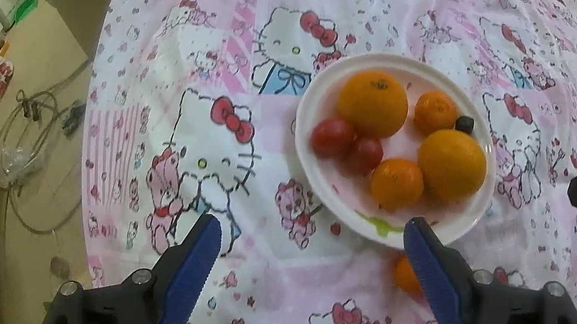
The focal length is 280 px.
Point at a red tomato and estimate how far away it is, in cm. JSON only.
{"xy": [331, 140], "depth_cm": 22.3}
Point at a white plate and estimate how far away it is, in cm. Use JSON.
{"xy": [344, 195], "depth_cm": 22.3}
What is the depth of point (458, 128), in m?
0.253
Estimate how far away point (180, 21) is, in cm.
26.5
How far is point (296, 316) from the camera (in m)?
0.177
